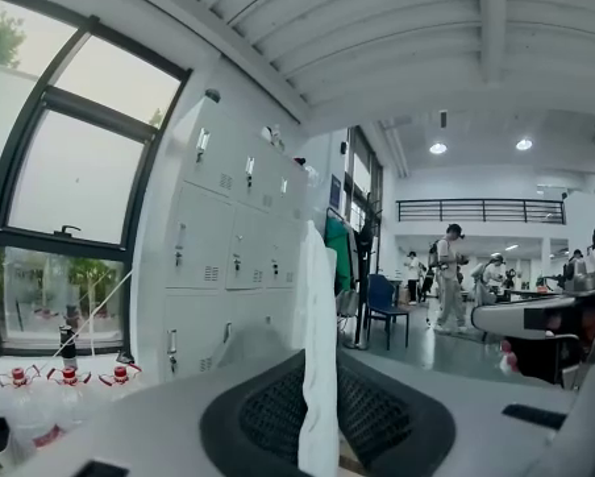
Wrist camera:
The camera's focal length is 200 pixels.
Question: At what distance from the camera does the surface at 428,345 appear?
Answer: Around 1.96 m.

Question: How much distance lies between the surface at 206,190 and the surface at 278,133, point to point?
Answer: Around 0.75 m.

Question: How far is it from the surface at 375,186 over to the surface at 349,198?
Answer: Around 2.17 m.

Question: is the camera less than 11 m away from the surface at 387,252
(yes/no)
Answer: Yes.

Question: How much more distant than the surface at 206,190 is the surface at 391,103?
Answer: Around 0.70 m.

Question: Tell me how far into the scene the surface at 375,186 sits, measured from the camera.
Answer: Around 5.63 m.

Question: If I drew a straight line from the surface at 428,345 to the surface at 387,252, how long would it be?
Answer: Around 3.77 m.

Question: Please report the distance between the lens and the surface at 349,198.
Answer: Around 4.02 m.

